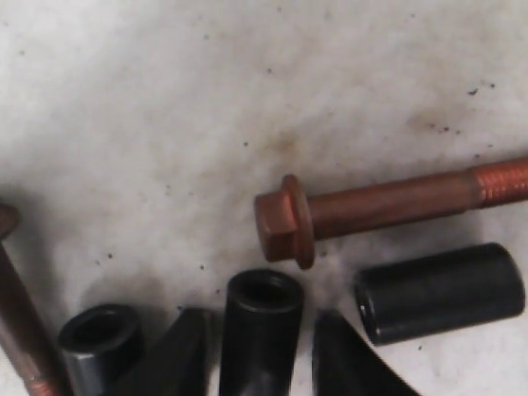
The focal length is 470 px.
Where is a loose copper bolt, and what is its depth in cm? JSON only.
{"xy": [395, 201], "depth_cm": 9.7}
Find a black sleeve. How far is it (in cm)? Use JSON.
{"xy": [259, 355], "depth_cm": 10.5}
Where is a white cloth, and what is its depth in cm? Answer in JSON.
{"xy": [187, 104], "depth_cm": 9.6}
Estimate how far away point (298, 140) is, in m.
0.101
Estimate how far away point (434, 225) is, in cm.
11.2
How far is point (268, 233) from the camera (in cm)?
9.4
